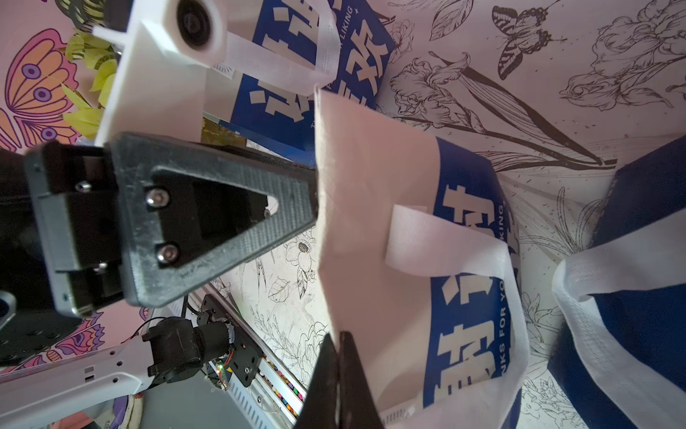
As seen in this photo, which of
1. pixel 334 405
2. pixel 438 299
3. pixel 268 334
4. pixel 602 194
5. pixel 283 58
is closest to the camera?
pixel 334 405

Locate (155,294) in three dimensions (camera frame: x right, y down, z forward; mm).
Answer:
(-71, 30, 94)

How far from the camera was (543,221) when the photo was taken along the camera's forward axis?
0.871 ft

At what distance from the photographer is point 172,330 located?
1.336 feet

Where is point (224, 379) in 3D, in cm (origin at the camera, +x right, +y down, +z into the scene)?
(-22.5, 31.4, 48.2)

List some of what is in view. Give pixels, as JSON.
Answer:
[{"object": "takeout bag", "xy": [472, 230]}]

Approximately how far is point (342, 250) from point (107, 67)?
1.549 feet

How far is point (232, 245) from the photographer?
0.298ft

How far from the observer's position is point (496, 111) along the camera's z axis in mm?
302

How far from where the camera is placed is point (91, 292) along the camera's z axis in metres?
0.09

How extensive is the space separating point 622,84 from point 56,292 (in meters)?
0.45

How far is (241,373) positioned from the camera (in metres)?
0.46

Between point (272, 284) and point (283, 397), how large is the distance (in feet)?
0.58

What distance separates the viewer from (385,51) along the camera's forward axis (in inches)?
12.79

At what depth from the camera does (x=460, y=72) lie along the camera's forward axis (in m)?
0.33

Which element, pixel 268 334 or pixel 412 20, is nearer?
pixel 412 20

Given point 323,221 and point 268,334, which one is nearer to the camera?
point 323,221

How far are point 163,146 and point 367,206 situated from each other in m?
0.08
